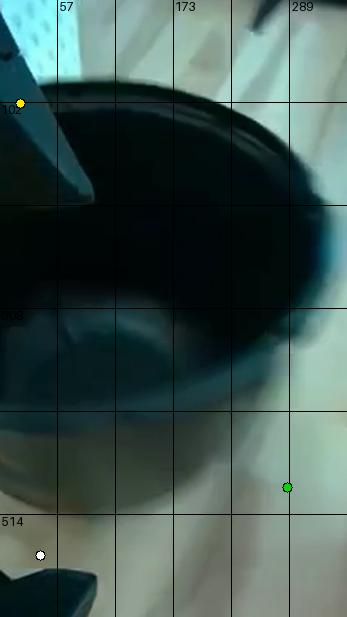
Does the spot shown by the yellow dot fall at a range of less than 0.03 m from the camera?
no
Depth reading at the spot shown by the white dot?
0.243 m
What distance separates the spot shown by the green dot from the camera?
0.272 m
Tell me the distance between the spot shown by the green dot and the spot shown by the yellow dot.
0.242 m
